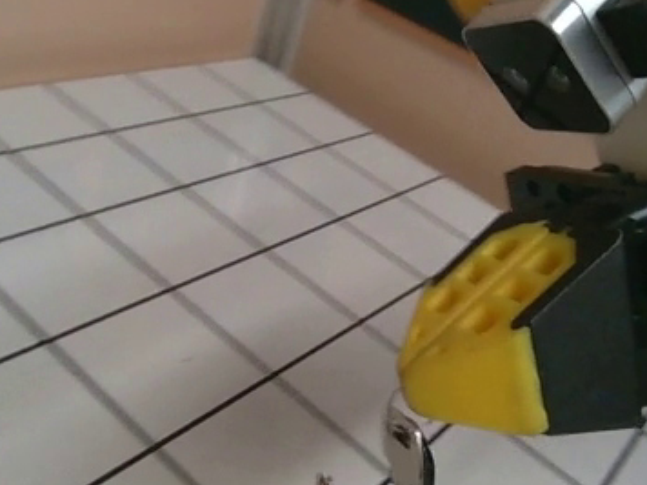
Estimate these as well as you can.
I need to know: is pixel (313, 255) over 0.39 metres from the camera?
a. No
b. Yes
b.
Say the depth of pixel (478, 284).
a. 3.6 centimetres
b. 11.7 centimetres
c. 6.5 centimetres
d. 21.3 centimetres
d.
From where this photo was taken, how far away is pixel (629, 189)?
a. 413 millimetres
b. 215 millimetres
b.
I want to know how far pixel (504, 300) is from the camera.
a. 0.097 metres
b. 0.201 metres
b.
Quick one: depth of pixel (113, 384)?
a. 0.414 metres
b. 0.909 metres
a.
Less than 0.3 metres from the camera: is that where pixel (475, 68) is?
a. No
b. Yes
a.
